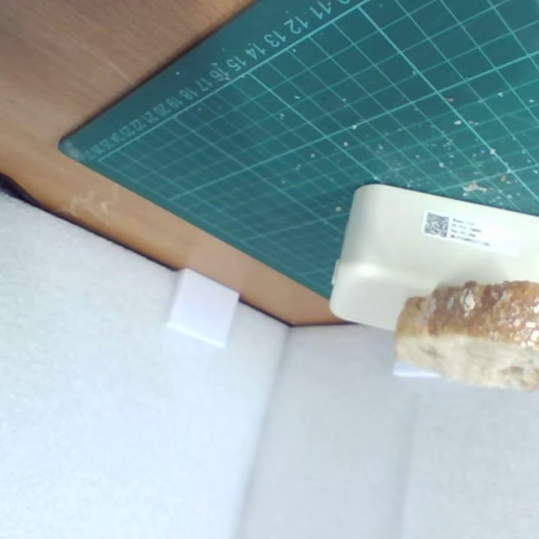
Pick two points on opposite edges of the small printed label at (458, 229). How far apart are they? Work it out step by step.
Physical size ≈ 5.9 cm
Opposite edges: (423, 221), (518, 245)
Apparent size = sqrt((518 - 423)^2 + (245 - 221)^2) = 98 px
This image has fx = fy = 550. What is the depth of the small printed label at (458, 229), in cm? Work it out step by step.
Depth = focal length * physical size / apparent size = 550 * 5.9 / 98 = 33.1 cm
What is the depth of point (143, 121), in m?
0.354
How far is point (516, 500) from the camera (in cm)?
45.1
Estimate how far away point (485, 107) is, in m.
0.270
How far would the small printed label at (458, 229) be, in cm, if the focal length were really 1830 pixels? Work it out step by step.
Depth = focal length * physical size / apparent size = 1830 * 5.9 / 98 = 110.2 cm
